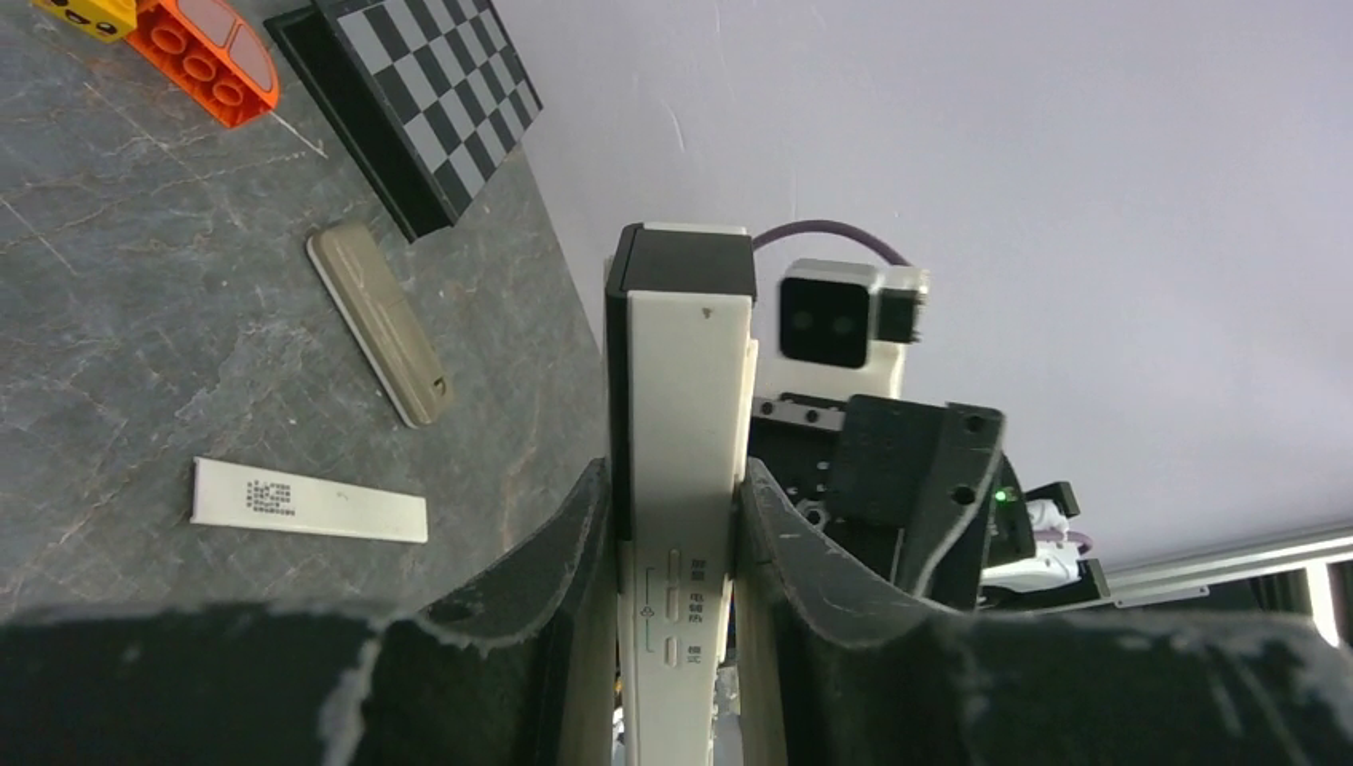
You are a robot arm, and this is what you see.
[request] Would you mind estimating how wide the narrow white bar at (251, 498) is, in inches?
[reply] 1.1 in
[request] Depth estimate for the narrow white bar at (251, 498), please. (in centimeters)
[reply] 31.6 cm
